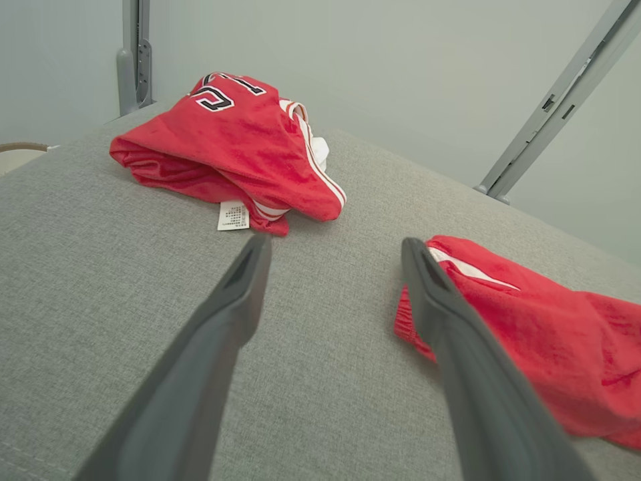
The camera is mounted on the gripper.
Which is at less depth: the white care tag seen at <234, 216> or the spot at <147, 22>? The white care tag seen at <234, 216>
Depth of the spot at <629, 118> from the viewer? 0.689 meters
The spot at <21, 182> is how far from the camera? 0.262 meters
Estimate the camera's range to the spot at <195, 154>. 0.248 meters
camera to the spot at <566, 130> distance pls 0.740 meters
Of the spot at <169, 124> and the spot at <106, 155>, which lies nearer to the camera? The spot at <169, 124>
Measure the straight-line distance from the spot at <629, 118> to the white care tag seen at <234, 216>. 0.915 meters
